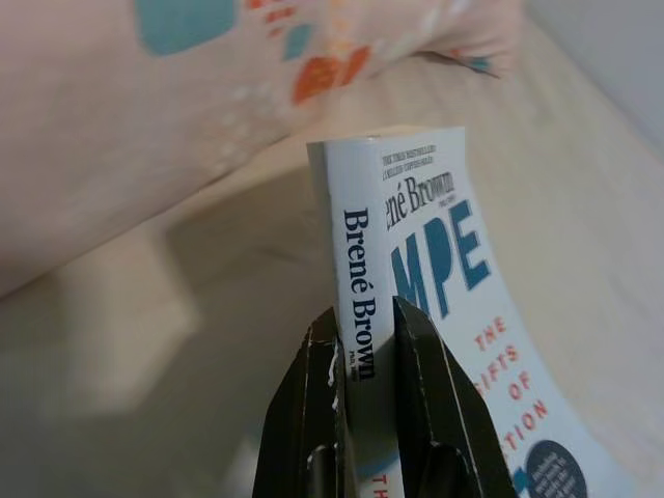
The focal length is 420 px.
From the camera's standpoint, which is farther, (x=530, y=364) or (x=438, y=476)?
(x=530, y=364)

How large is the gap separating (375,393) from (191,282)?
75 millimetres

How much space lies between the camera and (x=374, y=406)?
0.09 meters

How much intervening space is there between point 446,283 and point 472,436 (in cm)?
8.1

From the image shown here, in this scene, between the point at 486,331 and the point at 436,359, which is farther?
the point at 486,331

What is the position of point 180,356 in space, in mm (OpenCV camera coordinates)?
(-45, 32, 124)

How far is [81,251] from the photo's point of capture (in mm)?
126

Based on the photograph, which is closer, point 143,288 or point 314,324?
point 314,324

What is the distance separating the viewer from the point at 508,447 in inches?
5.65

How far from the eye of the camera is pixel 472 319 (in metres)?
0.15

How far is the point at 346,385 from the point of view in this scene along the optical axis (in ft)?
0.29

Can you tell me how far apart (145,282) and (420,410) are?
9.5 centimetres

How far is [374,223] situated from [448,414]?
3.8cm

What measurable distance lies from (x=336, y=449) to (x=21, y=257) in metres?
0.10

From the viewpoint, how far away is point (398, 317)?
9.4cm

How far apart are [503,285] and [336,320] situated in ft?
0.38

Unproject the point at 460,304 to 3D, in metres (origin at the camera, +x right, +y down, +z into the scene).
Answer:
(0.045, 0.020, 0.151)

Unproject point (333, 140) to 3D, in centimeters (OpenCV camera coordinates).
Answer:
(0.0, -2.1, 8.4)

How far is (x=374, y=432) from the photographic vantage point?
0.298ft

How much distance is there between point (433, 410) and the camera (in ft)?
0.23

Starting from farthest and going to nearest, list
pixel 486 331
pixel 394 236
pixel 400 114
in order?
pixel 400 114
pixel 486 331
pixel 394 236

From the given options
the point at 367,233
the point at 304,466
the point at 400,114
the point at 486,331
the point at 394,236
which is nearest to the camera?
the point at 304,466

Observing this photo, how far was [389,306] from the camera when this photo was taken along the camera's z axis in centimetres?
8.8
